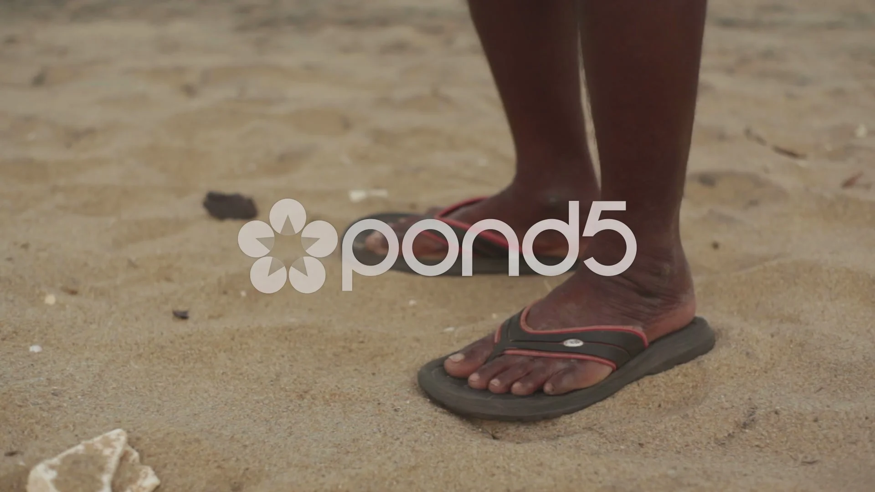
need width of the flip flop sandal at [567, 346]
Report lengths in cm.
9.6cm wide.
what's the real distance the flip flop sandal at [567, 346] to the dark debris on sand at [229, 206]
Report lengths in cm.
They're about 53.4cm apart.
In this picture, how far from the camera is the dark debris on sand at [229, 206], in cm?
139.5cm, roughly.
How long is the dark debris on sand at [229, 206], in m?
0.063m or so.
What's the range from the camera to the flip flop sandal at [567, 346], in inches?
It's roughly 40.0in from the lens.
